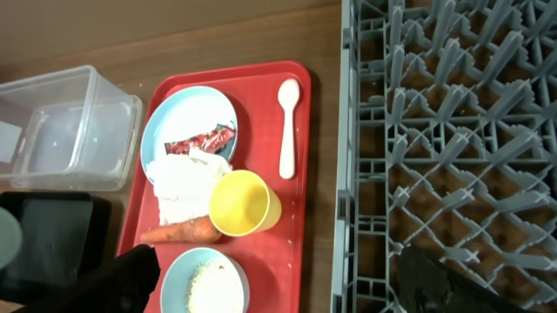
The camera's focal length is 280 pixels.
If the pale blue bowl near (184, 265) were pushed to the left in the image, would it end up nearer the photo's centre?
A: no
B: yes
A
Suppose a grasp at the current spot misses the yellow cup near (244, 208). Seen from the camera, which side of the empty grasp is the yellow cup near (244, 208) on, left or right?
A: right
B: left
B
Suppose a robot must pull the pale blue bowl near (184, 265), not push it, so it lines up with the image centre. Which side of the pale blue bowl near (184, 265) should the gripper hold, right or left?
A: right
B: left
A
